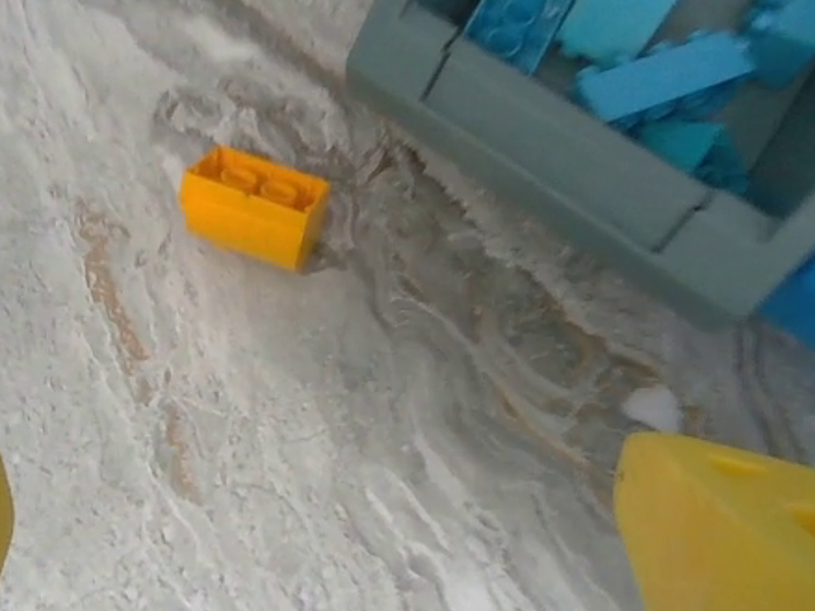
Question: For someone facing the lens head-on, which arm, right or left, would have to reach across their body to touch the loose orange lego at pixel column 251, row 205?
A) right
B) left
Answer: B

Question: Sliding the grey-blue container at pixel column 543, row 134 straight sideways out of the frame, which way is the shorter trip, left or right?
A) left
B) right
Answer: B

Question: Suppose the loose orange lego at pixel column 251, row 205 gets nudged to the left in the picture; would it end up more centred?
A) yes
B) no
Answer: B

